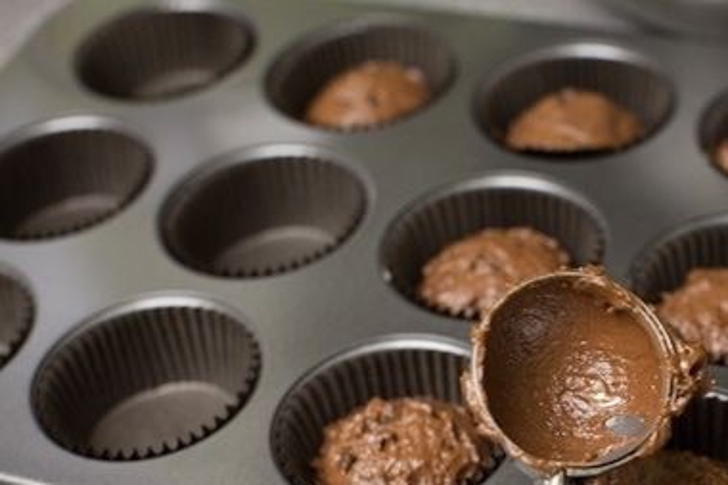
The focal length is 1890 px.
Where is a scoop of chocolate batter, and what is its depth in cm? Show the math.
Pixel: (577, 372)
Edges: (472, 367), (698, 380)
Size in pixels = √((698 - 472)² + (380 - 367)²) = 226 px
True size ≈ 5.7 cm
Distance from the camera = focal length · true size / size in pixels = 1890 · 5.7 / 226 = 47.7 cm
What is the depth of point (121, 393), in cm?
58.7
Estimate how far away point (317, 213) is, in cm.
63.7
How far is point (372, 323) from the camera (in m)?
0.550
